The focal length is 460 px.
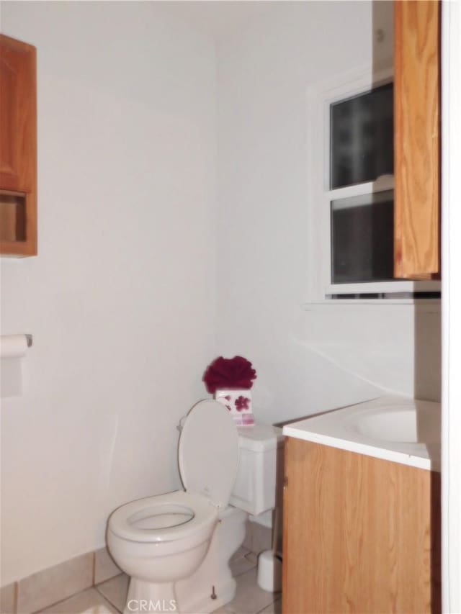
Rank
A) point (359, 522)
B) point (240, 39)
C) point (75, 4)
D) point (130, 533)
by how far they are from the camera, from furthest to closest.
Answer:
point (240, 39) → point (75, 4) → point (130, 533) → point (359, 522)

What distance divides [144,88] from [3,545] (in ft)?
6.86

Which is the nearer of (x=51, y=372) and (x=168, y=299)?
(x=51, y=372)

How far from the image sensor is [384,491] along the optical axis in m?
1.15

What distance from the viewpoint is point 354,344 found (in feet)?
6.32

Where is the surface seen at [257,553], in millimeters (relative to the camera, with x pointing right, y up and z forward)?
(134, -1224, 2270)

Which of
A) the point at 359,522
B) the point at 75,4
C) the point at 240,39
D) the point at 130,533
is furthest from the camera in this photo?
the point at 240,39

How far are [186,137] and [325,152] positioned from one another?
0.76 metres

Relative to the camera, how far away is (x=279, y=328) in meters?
2.23

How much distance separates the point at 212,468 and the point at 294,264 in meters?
1.00

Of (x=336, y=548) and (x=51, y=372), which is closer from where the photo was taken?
(x=336, y=548)

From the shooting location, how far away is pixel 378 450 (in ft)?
3.80

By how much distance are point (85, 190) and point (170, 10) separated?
3.53 ft

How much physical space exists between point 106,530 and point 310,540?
3.50 ft

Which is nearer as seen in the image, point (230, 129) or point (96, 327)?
point (96, 327)

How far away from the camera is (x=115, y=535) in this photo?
66.8 inches

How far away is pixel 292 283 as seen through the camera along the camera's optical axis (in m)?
2.17

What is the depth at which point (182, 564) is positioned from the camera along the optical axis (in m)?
1.68

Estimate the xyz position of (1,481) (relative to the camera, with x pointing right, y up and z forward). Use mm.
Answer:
(-880, -673, 1757)

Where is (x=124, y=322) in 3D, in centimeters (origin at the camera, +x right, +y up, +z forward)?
(-50, -7, 214)

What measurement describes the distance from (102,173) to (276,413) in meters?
1.40

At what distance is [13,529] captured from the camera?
5.87 feet

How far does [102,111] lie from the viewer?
81.1 inches
